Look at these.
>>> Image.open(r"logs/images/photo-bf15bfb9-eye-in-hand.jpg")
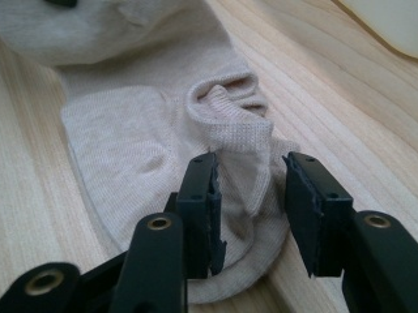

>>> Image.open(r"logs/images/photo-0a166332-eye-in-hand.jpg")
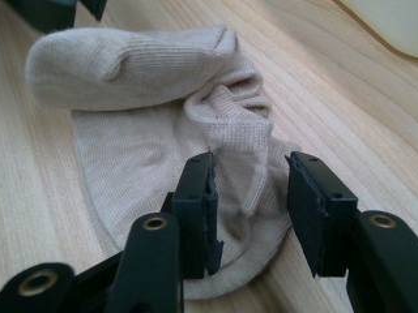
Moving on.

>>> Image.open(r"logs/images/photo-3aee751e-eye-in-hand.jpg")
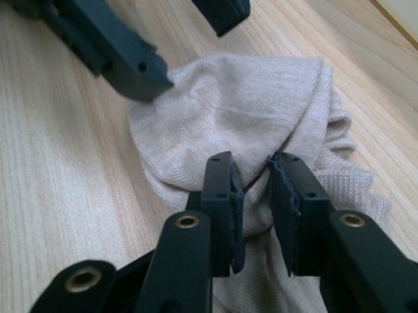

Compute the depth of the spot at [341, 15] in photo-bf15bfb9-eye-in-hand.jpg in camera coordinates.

0.160 m

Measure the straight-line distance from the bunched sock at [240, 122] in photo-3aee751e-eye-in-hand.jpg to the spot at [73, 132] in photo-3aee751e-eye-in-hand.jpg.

0.082 m

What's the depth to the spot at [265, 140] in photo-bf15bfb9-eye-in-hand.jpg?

0.086 m

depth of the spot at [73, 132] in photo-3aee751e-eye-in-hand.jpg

0.135 m

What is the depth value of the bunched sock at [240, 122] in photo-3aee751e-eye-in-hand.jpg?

0.097 m

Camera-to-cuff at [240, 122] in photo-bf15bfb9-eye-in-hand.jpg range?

0.088 m

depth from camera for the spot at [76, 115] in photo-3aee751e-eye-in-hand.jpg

0.139 m

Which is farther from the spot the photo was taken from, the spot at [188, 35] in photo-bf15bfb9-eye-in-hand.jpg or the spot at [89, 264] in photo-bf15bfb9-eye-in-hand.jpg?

the spot at [188, 35] in photo-bf15bfb9-eye-in-hand.jpg

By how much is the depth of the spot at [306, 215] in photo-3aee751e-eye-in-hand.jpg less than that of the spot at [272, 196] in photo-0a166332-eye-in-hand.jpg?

0.025 m

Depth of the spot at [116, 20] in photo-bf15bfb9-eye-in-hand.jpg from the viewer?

0.113 m

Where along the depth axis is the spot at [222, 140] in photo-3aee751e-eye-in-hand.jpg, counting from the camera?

0.097 m

